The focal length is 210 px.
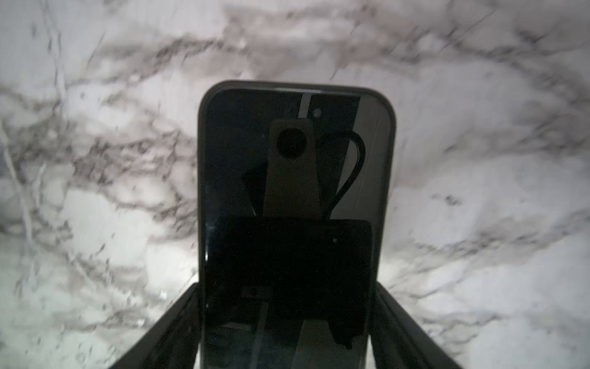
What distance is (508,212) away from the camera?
12.1 cm

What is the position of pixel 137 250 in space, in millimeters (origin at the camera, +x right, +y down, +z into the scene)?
(-93, 43, 128)

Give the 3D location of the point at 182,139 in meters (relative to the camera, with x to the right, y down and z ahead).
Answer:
(-0.062, -0.021, 0.123)

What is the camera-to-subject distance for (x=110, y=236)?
0.421 ft

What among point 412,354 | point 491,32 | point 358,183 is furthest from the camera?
point 491,32

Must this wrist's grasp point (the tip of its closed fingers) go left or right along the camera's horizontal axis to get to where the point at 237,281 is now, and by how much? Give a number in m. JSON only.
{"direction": "left", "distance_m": 0.019}

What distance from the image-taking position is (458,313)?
0.126 meters

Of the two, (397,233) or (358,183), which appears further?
(397,233)

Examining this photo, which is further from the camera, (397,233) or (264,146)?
(397,233)

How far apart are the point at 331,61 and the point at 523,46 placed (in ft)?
0.347

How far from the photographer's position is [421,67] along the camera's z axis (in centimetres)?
11.5

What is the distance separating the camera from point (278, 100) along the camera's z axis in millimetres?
81

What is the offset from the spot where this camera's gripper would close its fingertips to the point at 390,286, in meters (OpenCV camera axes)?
(0.064, 0.012, 0.032)

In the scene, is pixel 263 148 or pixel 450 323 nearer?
pixel 263 148

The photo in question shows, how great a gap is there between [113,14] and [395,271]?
0.217m

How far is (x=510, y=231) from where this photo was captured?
0.121 metres

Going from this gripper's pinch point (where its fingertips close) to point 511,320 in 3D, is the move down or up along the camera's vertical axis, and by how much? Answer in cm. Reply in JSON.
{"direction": "down", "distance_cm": 3.1}

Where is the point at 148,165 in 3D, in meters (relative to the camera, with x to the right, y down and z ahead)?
(-0.083, -0.007, 0.124)

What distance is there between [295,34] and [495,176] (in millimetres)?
138

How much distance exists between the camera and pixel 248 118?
0.267ft

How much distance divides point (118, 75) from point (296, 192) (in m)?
0.126

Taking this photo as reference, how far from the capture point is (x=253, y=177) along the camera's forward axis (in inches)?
3.20

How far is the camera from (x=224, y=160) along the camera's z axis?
82 mm

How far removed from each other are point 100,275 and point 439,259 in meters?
0.211

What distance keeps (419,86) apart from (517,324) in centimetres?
14.8

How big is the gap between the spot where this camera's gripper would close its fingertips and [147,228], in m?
0.094

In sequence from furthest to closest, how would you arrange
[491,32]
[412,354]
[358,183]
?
[491,32] → [358,183] → [412,354]
